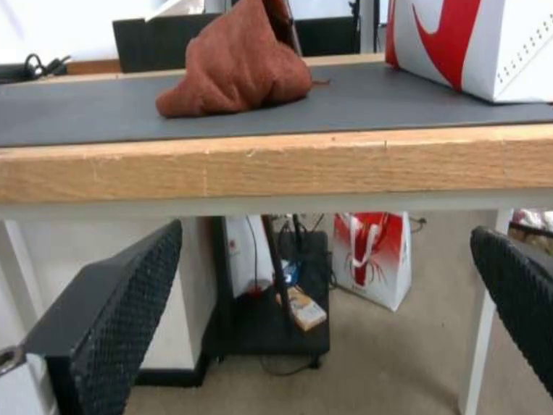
Now find how far the towel at (240, 59) is from the takeout bag at (525, 22).
A: 0.117 metres
B: 0.196 metres
B
What is the distance between the camera and point (321, 145)?
A: 0.196 metres
B: 0.331 metres
C: 0.116 metres
D: 0.558 metres
A
Distance from point (90, 14) to point (132, 261)?
A: 0.939 metres
B: 1.678 metres
C: 0.526 metres
D: 2.996 metres
A
At what distance from the camera does the towel at (240, 59) appear?
A: 0.560 metres
B: 0.273 metres
B
At what distance from the camera does point (132, 261) appear?
A: 0.044 metres
B: 0.091 metres
B
From this vantage point, how far off is the takeout bag at (525, 22)?
A: 0.221 metres
B: 0.106 metres
A
What's the distance between point (354, 44) and point (469, 390)?
A: 2.150 metres
B: 4.655 metres
A
